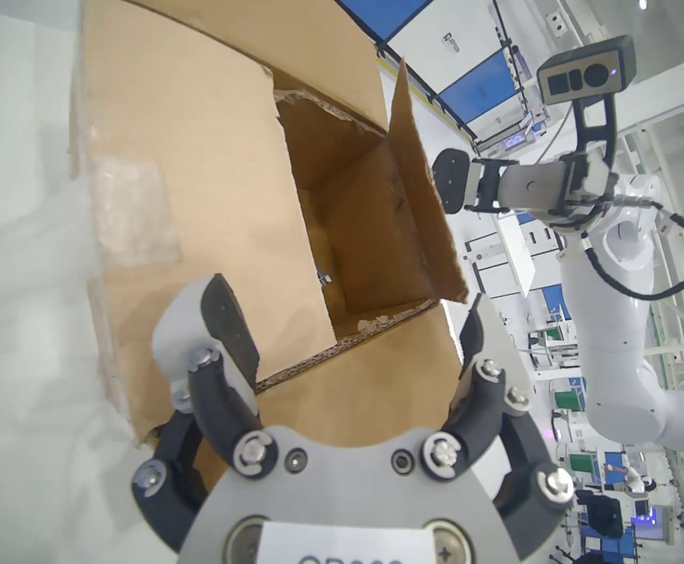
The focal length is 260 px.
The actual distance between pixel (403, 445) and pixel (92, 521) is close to 0.276 metres.
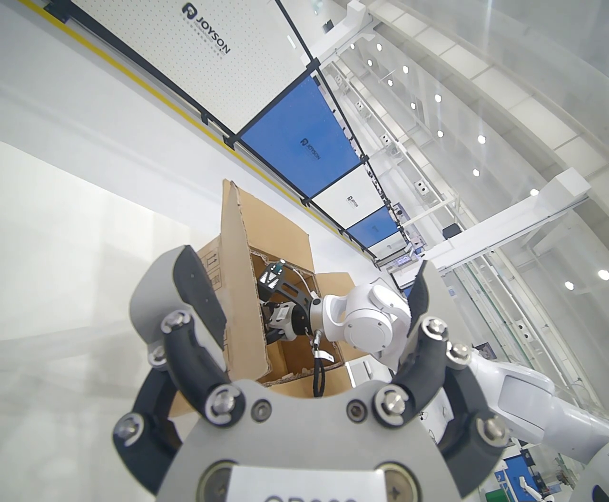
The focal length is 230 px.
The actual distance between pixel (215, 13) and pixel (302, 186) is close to 1.938 metres.
